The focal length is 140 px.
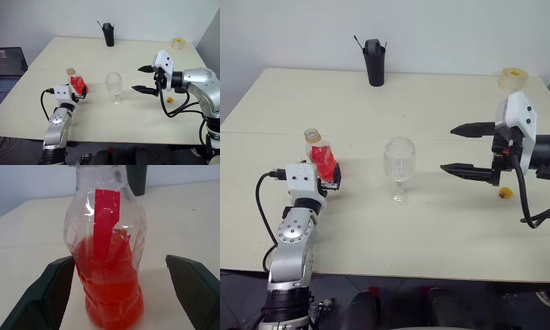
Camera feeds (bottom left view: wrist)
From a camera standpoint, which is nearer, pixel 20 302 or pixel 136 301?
pixel 20 302

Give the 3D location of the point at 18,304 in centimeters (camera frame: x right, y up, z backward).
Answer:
(-3.9, -2.4, -5.6)

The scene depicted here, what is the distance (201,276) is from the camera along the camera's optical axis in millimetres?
66

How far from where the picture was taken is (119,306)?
10.5 cm

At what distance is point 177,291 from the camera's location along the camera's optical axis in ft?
0.285

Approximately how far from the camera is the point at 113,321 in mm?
112

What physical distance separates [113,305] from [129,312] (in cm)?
2.4

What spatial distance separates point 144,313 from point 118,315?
0.035 meters

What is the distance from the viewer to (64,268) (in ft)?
0.257

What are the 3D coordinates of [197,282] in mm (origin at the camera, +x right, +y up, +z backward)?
(44, -17, -67)

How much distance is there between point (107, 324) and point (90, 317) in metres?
0.021

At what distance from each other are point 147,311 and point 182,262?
72mm

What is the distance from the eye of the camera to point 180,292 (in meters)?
0.083

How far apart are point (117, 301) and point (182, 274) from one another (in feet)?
0.165

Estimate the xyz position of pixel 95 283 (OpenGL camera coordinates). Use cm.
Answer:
(-1.0, -2.4, -9.0)

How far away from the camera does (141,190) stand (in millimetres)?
462

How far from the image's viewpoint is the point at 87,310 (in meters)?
0.125

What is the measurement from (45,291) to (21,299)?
10 mm

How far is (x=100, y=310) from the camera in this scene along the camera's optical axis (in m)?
0.105
